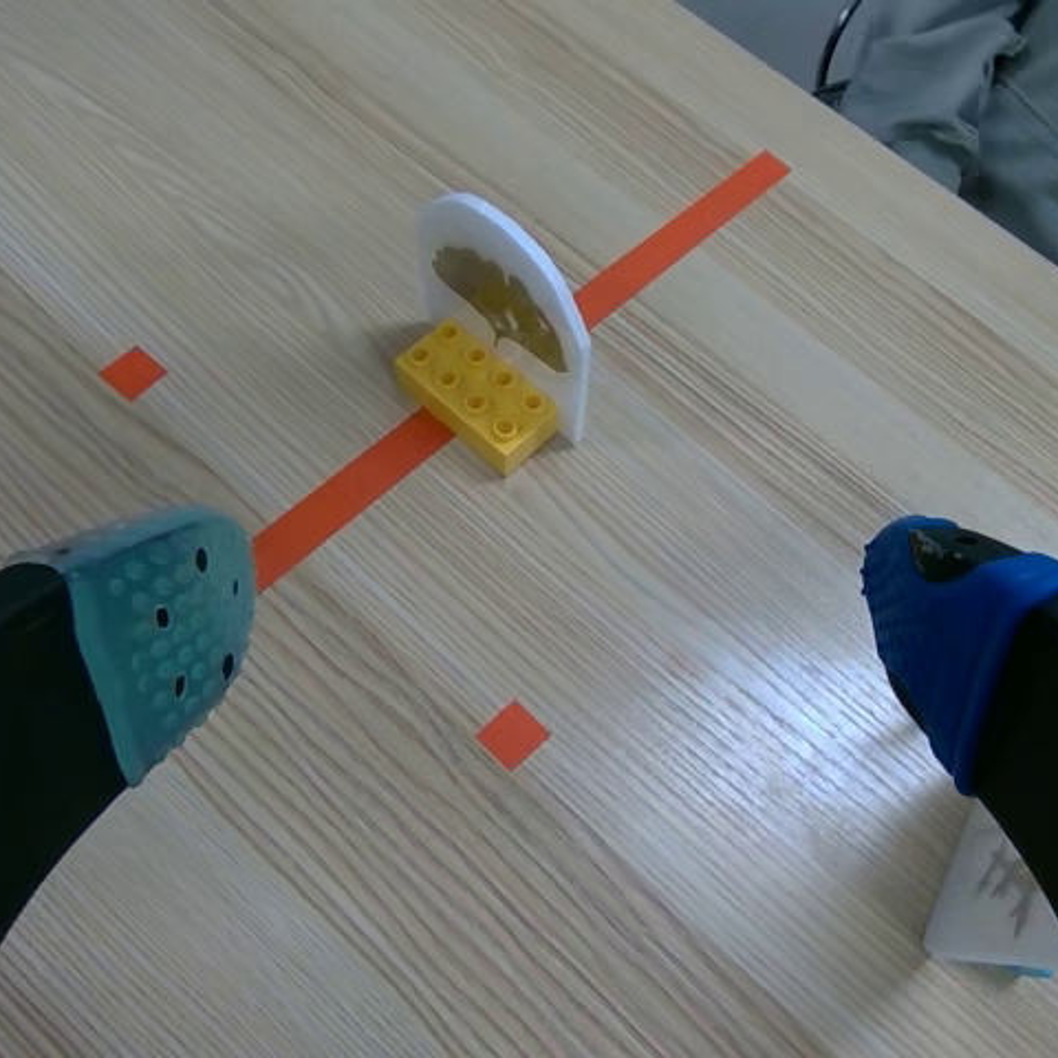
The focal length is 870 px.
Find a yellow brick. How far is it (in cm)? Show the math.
Position in the image: (472, 391)
Endpoints: (419, 343), (537, 446)
Size in the image = √((537 - 419)² + (446 - 343)²) = 157 px
True size ≈ 6.6 cm
Distance from the camera = focal length · true size / size in the image = 870 · 6.6 / 157 = 36.6 cm
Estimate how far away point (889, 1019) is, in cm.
30.3
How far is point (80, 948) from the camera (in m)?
0.266
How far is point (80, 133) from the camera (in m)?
0.404
